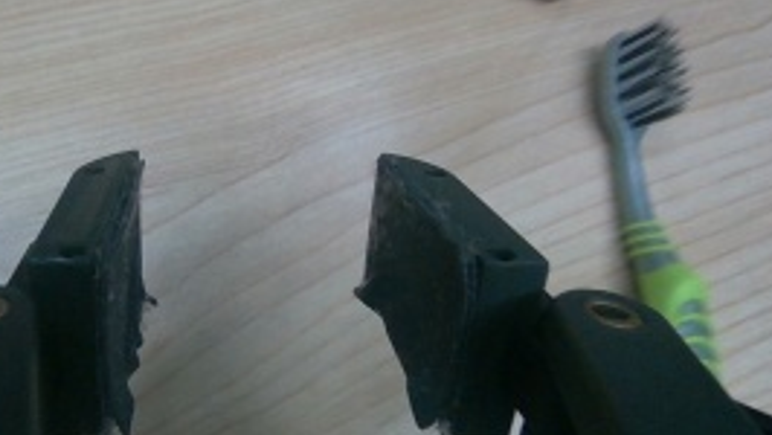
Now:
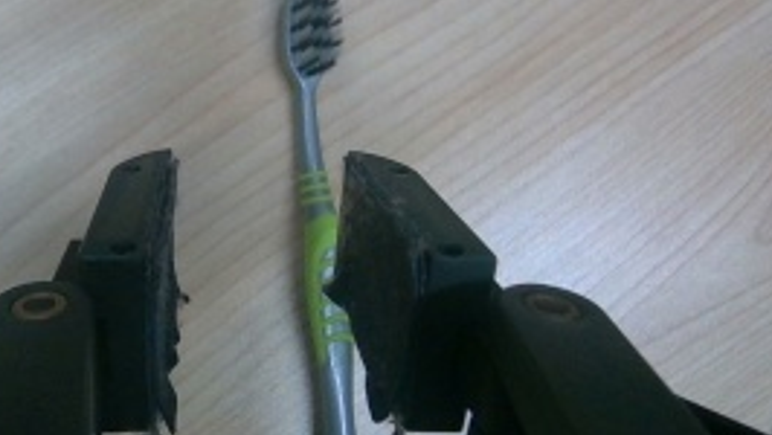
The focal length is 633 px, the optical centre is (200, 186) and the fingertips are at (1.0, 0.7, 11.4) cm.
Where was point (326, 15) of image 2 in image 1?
[672, 63]
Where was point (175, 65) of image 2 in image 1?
[481, 95]
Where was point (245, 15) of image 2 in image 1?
[552, 67]
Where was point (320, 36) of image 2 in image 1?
[666, 80]
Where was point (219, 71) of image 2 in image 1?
[526, 110]
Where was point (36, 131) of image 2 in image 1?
[330, 125]
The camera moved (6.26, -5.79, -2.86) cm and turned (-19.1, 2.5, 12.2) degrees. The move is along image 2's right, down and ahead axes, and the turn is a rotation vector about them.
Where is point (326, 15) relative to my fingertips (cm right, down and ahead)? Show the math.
In image 1: (672, 63)
Lens distortion: small
Without the rotation = (672, 63) rotated by (19.1, -2.5, -12.2) degrees = (637, -285)
Disparity in x = 637 - 326 = 311 px
Pixels from centre = 637 - 200 = 437 px
Depth = (focal length * move right - pixels from centre * move ahead) / disparity = (633 * 6.26 - 437 * (-2.86)) / 311 = (3962.58 - (-1249.82)) / 311 = 5212.4 / 311 = 16.8 cm
Right of the camera = (x - centre x) * depth / focal length = (326 - 200) * 16.8 / 633 = 3.3 cm
Down from the camera = (y - centre y) * depth / focal length = (15 - 186) * 16.8 / 633 = -4.5 cm
From the fingertips = (right, down, depth) - fingertips = (3.3, -4.5, 16.8) - (1.0, 0.7, 11.4) = (2.3, -5.2, 5.4) cm
Would the fingertips close on that exact spot? no
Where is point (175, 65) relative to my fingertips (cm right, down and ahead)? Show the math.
In image 1: (481, 95)
Lens distortion: small
Without the rotation = (481, 95) rotated by (19.1, -2.5, -12.2) degrees = (430, -199)
Disparity in y = -199 - 65 = -264 px
Pixels from centre = -199 - 186 = -385 px
Depth = (focal length * move down - pixels from centre * move ahead) / disparity = (633 * (-5.79) - (-385) * (-2.86)) / (-264) = (-3665.07 - 1101.1) / (-264) = -4766.17 / (-264) = 18.1 cm
Right of the camera = (x - centre x) * depth / focal length = (175 - 200) * 18.1 / 633 = -0.7 cm
Down from the camera = (y - centre y) * depth / focal length = (65 - 186) * 18.1 / 633 = -3.5 cm
From the fingertips = (right, down, depth) - fingertips = (-0.7, -3.5, 18.1) - (1.0, 0.7, 11.4) = (-1.7, -4.2, 6.7) cm
Would the fingertips close on that exact spot? no
